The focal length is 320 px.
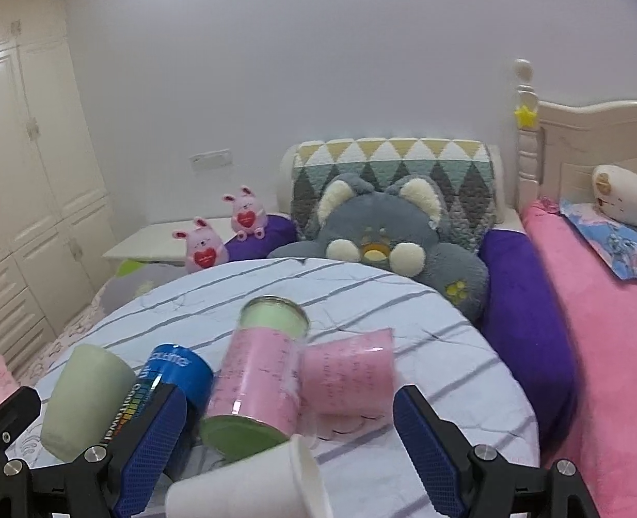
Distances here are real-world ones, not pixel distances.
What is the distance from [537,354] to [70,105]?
236.0 cm

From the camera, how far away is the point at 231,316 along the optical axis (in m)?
0.362

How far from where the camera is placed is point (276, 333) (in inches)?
9.32

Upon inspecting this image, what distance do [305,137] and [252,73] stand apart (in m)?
0.345

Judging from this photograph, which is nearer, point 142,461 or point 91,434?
point 142,461

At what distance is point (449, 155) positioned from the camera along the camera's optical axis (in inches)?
34.59

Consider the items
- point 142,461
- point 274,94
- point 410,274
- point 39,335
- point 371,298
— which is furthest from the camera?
point 39,335

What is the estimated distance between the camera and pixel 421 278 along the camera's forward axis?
2.536 ft

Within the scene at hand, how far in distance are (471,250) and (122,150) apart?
1777mm

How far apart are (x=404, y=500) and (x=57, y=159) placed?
6.930ft

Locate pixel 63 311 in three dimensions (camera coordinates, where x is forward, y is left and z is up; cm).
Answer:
(142.0, 149.3, -25.1)

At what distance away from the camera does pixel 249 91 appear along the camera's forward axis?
3.720ft

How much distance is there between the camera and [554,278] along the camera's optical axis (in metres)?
0.590

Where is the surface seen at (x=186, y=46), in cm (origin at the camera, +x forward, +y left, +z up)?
(109.1, 54.0, 97.0)

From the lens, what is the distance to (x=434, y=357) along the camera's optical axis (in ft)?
0.873

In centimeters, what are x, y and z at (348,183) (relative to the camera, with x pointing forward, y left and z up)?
(90.8, -8.8, 22.1)

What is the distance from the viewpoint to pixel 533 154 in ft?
2.712

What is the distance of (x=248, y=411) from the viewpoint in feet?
0.563

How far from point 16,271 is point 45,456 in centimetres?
165.8

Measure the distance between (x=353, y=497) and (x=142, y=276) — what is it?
119.3 centimetres

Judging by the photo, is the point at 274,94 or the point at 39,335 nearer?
the point at 274,94

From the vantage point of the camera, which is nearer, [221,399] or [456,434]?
[456,434]

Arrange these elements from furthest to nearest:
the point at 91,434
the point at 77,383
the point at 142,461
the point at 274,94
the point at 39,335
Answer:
1. the point at 39,335
2. the point at 274,94
3. the point at 77,383
4. the point at 91,434
5. the point at 142,461
